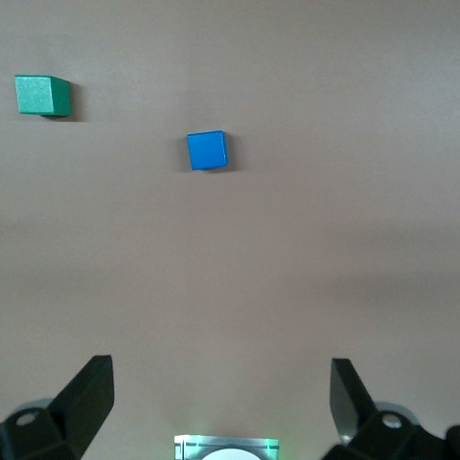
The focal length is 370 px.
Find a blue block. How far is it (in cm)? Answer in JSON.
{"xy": [206, 146], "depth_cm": 51.9}
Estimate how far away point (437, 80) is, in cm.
54.0
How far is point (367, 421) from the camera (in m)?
0.11
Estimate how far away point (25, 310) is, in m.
0.62
